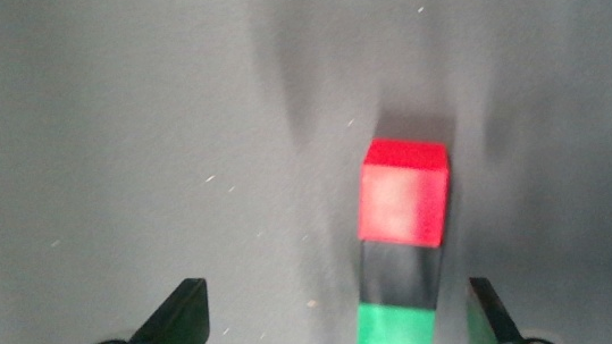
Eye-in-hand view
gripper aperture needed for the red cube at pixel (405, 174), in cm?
3.5 centimetres.
